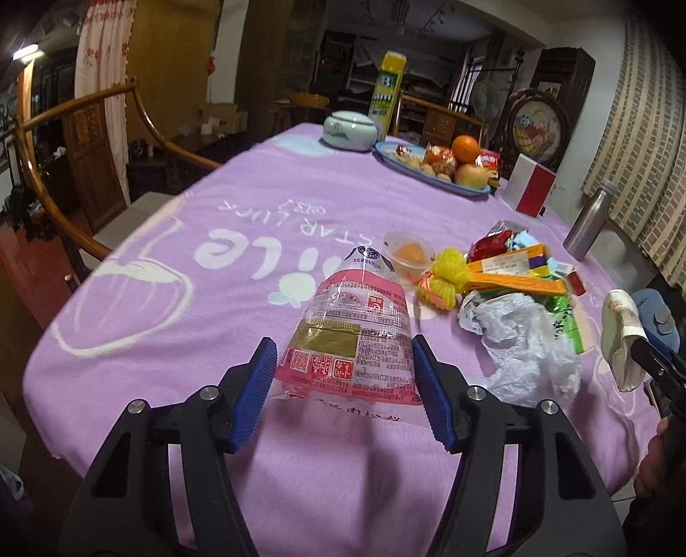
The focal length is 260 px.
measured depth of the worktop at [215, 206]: 0.293 m
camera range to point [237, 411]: 0.066 m
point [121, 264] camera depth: 0.185 m
